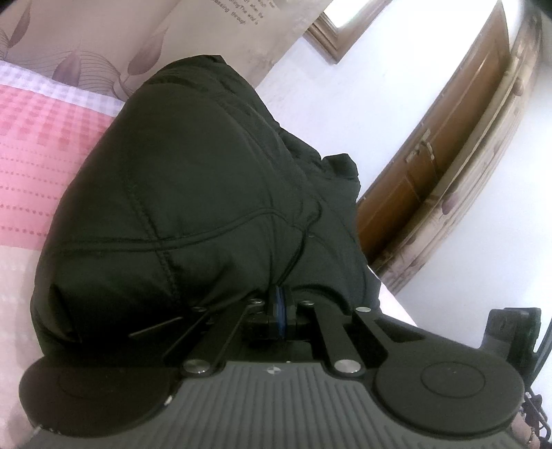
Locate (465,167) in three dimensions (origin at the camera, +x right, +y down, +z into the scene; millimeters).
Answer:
(995, -314, 1017)

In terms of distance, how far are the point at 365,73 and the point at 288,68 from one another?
0.798 ft

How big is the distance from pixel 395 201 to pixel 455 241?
68.5 cm

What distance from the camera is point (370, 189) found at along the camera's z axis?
91.6cm

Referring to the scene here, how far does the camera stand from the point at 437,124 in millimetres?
868

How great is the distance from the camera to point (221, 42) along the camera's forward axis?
1.145 feet

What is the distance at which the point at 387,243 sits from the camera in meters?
1.318

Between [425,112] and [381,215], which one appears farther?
[381,215]

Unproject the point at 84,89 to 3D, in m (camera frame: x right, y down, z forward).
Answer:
(-0.327, -0.242, 0.304)

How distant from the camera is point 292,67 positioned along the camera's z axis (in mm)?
471

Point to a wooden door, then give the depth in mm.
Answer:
(441, 145), 978 mm

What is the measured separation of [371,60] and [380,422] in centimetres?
74.0

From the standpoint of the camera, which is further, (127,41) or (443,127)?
(443,127)

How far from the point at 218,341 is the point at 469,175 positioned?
56.78 inches

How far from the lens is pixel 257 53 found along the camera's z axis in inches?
15.82

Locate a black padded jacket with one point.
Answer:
(194,214)

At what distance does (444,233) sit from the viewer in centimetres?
125.5

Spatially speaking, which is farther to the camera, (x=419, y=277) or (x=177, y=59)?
(x=419, y=277)

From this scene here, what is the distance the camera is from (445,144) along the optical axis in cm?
98.3
